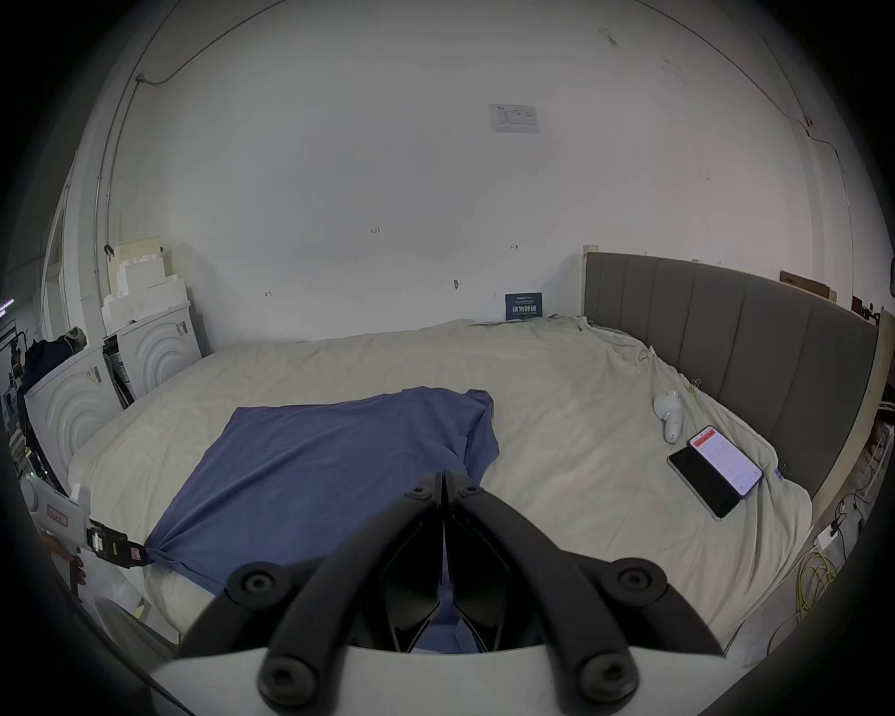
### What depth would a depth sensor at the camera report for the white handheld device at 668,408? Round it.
16 inches.

